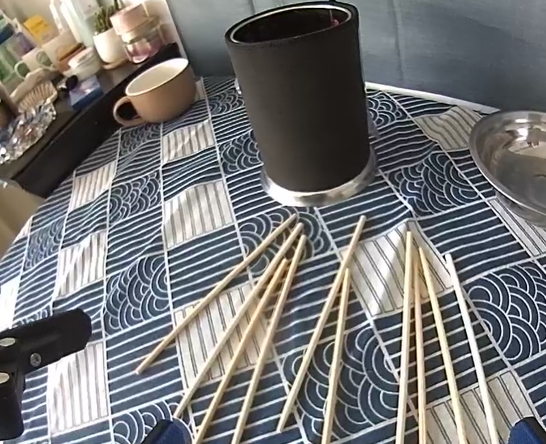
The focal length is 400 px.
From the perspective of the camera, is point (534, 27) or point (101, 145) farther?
point (101, 145)

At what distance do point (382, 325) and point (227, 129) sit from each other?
0.339 m

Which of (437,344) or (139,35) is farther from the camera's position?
(139,35)

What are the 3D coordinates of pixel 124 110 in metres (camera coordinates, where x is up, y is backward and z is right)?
(0.175, -0.566, -0.226)

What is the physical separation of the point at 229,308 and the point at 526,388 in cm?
23.2

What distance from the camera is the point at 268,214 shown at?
0.380m

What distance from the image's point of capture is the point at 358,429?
225mm

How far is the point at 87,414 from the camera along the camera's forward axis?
285 millimetres

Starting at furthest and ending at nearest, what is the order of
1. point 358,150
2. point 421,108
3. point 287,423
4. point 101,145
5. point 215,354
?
point 101,145
point 421,108
point 358,150
point 215,354
point 287,423

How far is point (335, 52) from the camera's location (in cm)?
28.8

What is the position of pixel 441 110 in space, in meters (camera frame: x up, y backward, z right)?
(0.140, -0.435, 0.190)

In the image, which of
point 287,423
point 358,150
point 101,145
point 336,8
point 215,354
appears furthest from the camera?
point 101,145

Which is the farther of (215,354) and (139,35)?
(139,35)

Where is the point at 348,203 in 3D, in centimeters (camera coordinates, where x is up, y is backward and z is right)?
(1.7, -36.4, 6.8)

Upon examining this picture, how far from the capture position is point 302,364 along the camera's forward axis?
263 mm

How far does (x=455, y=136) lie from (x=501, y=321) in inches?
8.79

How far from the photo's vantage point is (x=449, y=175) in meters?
0.363

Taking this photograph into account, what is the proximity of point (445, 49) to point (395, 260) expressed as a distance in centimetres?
26.8

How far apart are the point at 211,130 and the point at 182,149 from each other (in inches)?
1.84

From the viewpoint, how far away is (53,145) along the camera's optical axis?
527 mm

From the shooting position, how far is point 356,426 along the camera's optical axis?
8.92 inches

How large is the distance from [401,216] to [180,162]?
0.280m

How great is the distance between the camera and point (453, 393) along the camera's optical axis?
220mm
